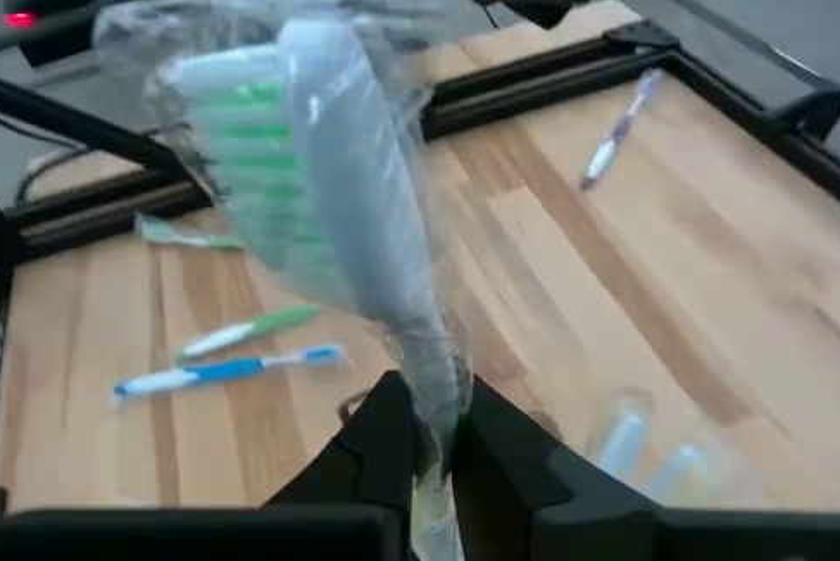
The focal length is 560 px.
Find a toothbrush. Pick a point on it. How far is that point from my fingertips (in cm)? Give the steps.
Where the fingertips would meet: at (430, 394), depth ≈ 10.9 cm
Toothbrush: at (328, 354), depth ≈ 43.3 cm
Ahead = object depth − fingertip depth = 43.3 − 10.9 = 32.4 cm
Right of the fingertips ≈ -4.7 cm
Down from the fingertips ≈ 2.4 cm
Straight-line distance = √(ahead² + right² + down²) = √(32.4² + (-4.7)² + 2.4²) = 32.8 cm
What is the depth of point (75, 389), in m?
0.45
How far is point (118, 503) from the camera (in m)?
0.39
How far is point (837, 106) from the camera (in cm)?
51.3
